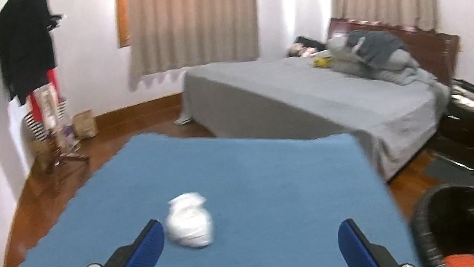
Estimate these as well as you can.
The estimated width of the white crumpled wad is 2.4 in.
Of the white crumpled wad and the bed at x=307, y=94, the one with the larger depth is the bed.
